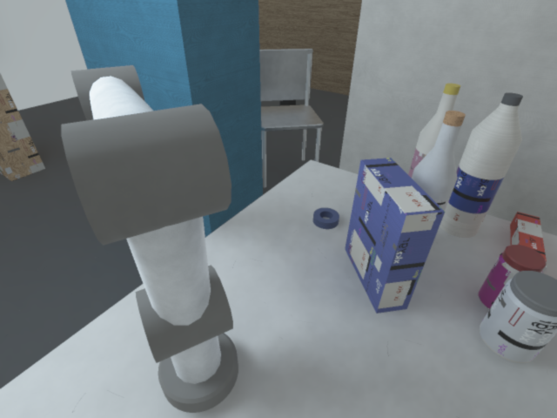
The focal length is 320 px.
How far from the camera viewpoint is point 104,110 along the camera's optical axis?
0.309 m

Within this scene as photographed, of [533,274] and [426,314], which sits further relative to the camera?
[426,314]

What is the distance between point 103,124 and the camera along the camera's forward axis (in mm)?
203

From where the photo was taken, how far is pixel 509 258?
514mm

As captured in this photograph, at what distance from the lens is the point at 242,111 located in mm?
1414

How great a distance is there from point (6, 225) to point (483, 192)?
8.036ft

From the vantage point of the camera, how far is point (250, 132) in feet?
4.970

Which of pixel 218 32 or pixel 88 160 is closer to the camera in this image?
pixel 88 160

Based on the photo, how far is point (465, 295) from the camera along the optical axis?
598mm

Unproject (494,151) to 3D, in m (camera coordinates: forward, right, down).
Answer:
(0.611, 0.417, -0.112)

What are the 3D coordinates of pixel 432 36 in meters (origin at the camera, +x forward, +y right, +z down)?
(0.929, 0.453, -0.507)

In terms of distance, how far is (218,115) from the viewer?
130.3cm

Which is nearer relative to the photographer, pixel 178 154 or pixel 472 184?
pixel 178 154

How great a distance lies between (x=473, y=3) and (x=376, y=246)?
76.8 cm

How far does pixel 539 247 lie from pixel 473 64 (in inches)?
21.95

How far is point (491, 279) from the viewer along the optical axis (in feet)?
1.814

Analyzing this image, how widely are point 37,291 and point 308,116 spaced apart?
6.119 ft
